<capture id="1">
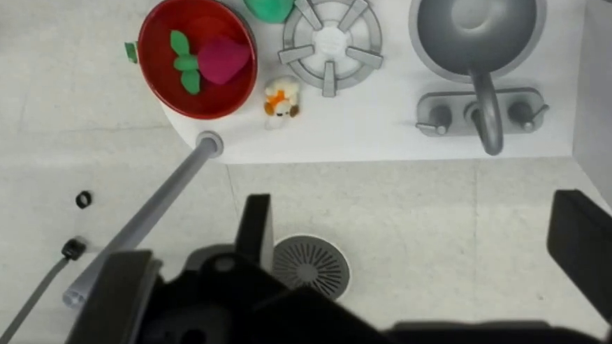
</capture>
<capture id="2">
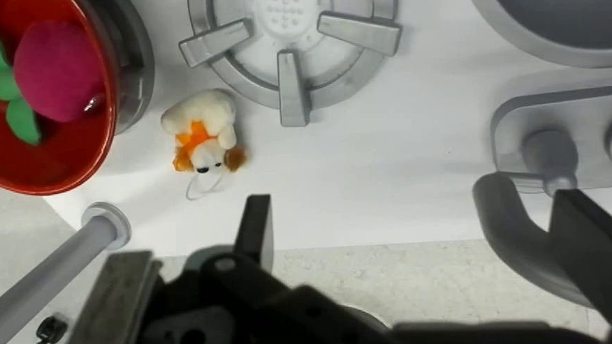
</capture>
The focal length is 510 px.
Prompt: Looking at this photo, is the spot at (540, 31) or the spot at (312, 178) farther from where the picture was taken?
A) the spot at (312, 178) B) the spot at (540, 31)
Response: A

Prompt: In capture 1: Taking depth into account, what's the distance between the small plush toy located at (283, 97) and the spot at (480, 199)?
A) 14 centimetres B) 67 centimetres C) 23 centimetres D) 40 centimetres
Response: B

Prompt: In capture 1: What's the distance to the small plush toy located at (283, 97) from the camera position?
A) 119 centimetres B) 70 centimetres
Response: B

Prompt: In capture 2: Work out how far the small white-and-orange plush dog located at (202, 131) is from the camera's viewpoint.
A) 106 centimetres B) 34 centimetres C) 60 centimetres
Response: B

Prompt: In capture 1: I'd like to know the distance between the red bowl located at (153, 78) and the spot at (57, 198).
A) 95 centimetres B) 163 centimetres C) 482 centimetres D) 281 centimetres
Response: A

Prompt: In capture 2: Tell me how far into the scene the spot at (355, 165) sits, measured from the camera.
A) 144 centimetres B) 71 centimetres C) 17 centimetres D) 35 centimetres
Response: D

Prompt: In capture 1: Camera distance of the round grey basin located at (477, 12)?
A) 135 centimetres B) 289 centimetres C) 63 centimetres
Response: C

